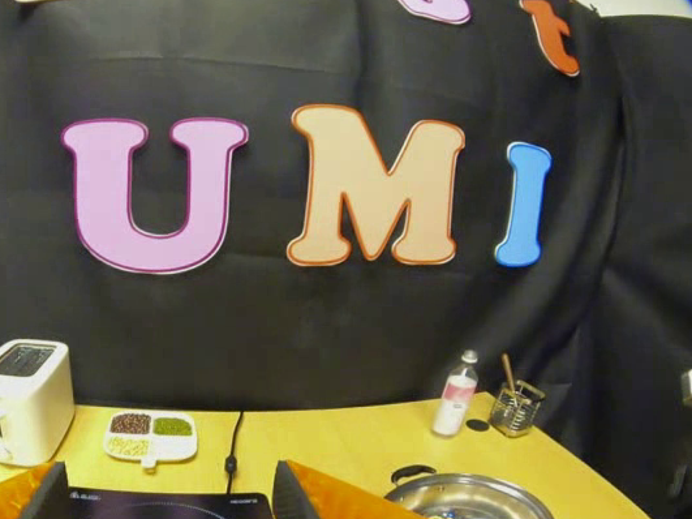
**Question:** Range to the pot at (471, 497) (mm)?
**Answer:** Depth: 456 millimeters.

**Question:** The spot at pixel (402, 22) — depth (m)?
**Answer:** Roughly 0.698 meters.

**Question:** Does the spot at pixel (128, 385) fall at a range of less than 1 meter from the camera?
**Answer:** Yes.

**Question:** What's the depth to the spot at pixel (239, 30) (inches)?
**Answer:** I'd estimate 23.5 inches.

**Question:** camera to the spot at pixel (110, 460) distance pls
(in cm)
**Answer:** Somewhere near 46.3 centimeters.

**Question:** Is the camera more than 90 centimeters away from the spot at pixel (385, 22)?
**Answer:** No.

